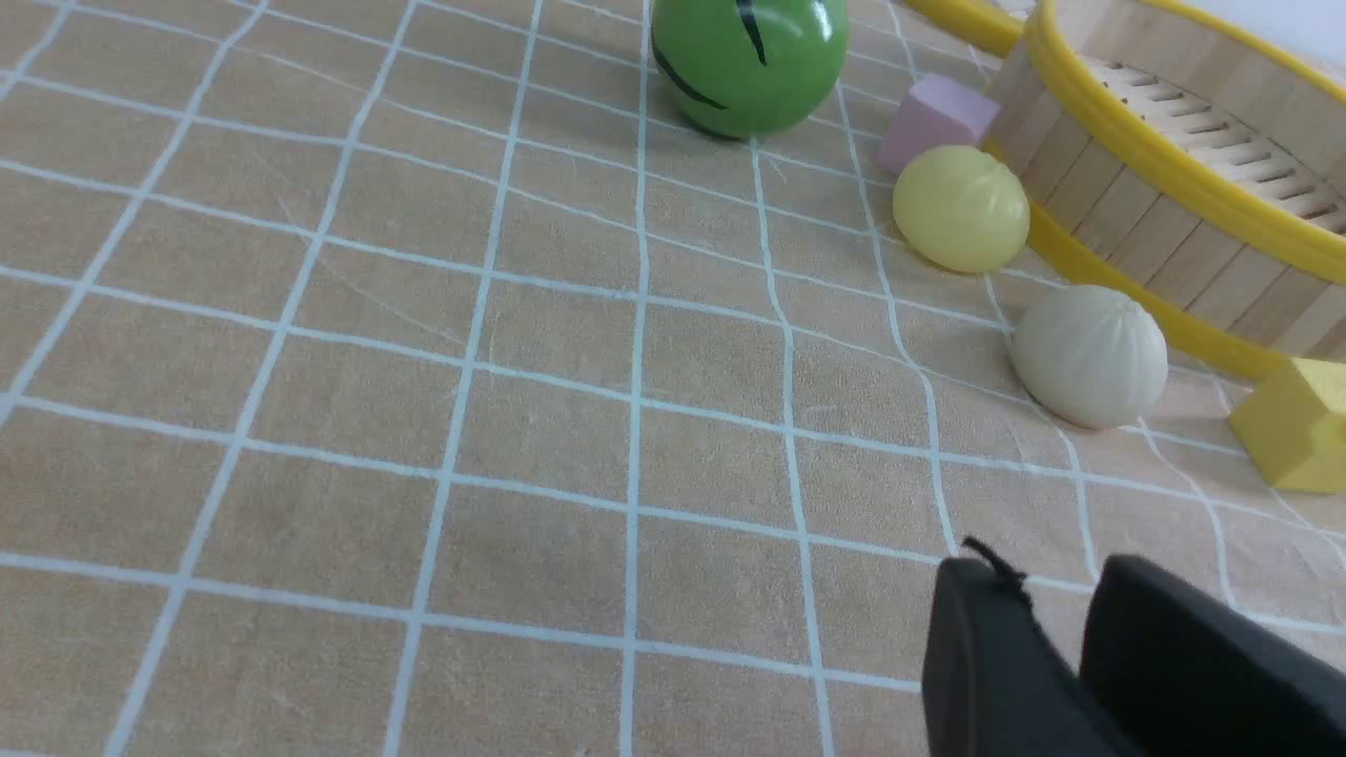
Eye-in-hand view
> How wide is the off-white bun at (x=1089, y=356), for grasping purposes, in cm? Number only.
5.4
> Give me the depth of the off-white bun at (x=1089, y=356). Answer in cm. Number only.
32.6
